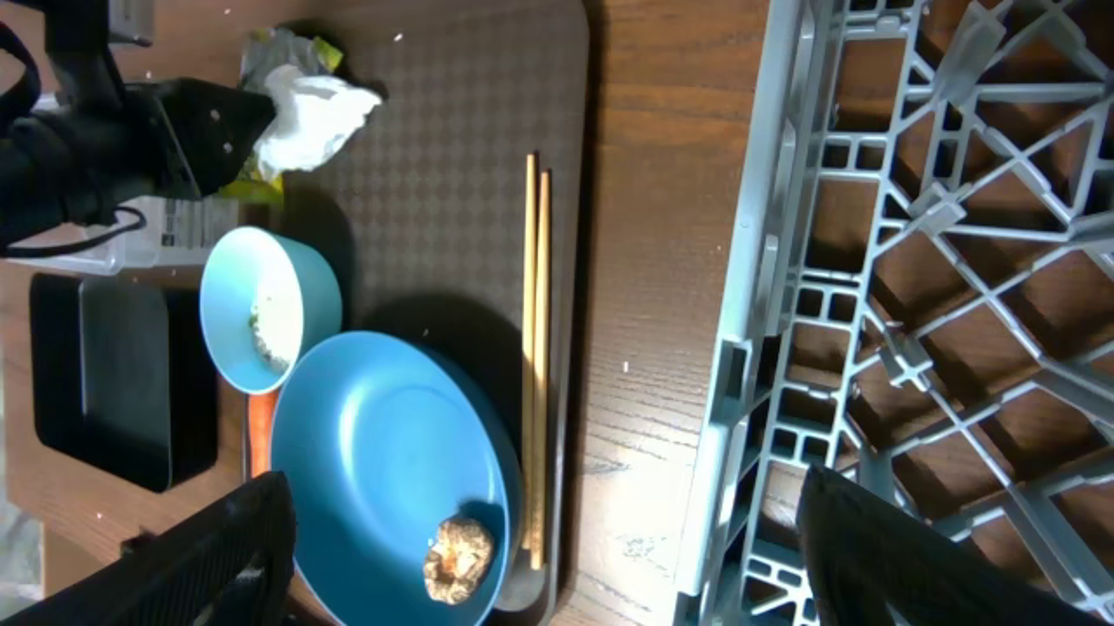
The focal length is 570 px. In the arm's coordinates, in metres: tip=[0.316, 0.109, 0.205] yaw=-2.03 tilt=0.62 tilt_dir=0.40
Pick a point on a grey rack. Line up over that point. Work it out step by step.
Grey rack: pixel (744, 407)
Where the gripper would land: (712, 400)
Gap right in the image ≈ 0.007 m
Gap up in the image ≈ -0.005 m
Image right, in the arm's axes = (cos(yaw), sin(yaw)) = (cos(-2.03), sin(-2.03)) = (-0.443, -0.896)
Image up, in the arm's axes = (-sin(yaw), cos(yaw)) = (0.896, -0.443)
Move = gap right · image right + gap up · image up = 0.007 · (-0.443, -0.896) + (-0.005) · (0.896, -0.443) = (-0.008, -0.004) m
Target = tip + move = (0.316, 0.109) + (-0.008, -0.004) = (0.308, 0.105) m
Distance to move = √((-0.008)² + (-0.004)²) = 0.009 m
Lined up already (within 0.02 m)? 0.009 < 0.02, so yes
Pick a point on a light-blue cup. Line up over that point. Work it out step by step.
Light-blue cup: pixel (253, 258)
Where the gripper would land: (712, 400)
Gap right in the image ≈ -0.356 m
Gap up in the image ≈ 0.062 m
Image right, in the arm's axes = (cos(yaw), sin(yaw)) = (cos(-2.03), sin(-2.03)) = (-0.443, -0.896)
Image up, in the arm's axes = (-sin(yaw), cos(yaw)) = (0.896, -0.443)
Move = gap right · image right + gap up · image up = -0.356 · (-0.443, -0.896) + 0.062 · (0.896, -0.443) = (0.213, 0.292) m
Target = tip + move = (0.316, 0.109) + (0.213, 0.292) = (0.529, 0.401) m
Distance to move = √(0.213² + 0.292²) = 0.361 m
Lined up already (within 0.02 m)? 0.361 ≥ 0.02, so no
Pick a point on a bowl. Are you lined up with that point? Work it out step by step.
Bowl: pixel (392, 452)
Where the gripper would land: (712, 400)
Gap right in the image ≈ -0.243 m
Gap up in the image ≈ -0.077 m
Image right, in the arm's axes = (cos(yaw), sin(yaw)) = (cos(-2.03), sin(-2.03)) = (-0.443, -0.896)
Image up, in the arm's axes = (-sin(yaw), cos(yaw)) = (0.896, -0.443)
Move = gap right · image right + gap up · image up = -0.243 · (-0.443, -0.896) + (-0.077) · (0.896, -0.443) = (0.039, 0.252) m
Target = tip + move = (0.316, 0.109) + (0.039, 0.252) = (0.355, 0.361) m
Distance to move = √(0.039² + 0.252²) = 0.255 m
Lined up (within 0.02 m)? 0.255 ≥ 0.02, so no
